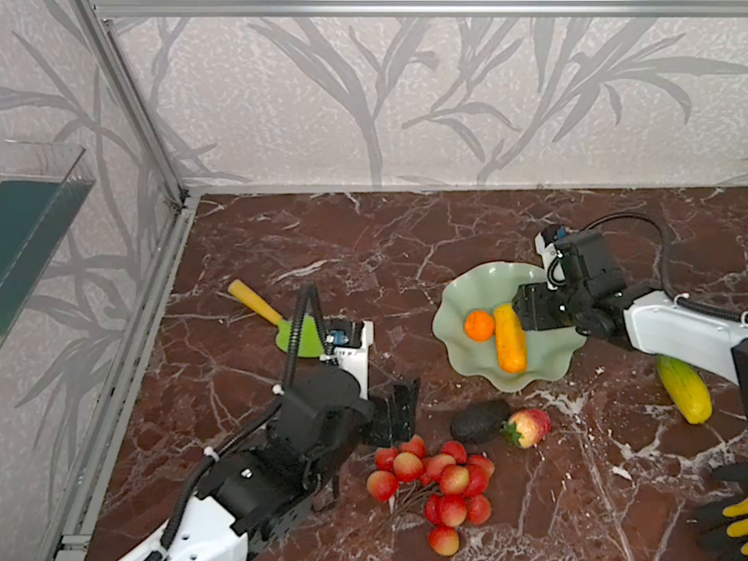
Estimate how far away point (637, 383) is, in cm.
98.4
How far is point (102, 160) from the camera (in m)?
1.042
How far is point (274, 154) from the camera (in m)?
1.218
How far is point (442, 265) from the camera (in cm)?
112.6
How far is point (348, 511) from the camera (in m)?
0.862
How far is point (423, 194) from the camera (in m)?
1.243
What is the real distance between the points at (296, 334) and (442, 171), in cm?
70.8
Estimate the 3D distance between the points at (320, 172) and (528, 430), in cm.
65.2
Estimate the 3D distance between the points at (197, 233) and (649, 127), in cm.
85.0
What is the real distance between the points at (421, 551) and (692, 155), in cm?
85.6
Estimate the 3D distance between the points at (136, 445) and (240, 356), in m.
0.187
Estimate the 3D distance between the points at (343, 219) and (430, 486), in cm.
54.2
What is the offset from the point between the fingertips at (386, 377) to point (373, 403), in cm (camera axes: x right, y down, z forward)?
-0.3, 0.7, -10.9
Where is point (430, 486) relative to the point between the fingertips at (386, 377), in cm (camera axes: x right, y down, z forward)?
5.4, 14.7, 2.5
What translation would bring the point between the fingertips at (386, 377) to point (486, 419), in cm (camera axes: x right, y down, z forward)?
13.0, 7.6, 8.5
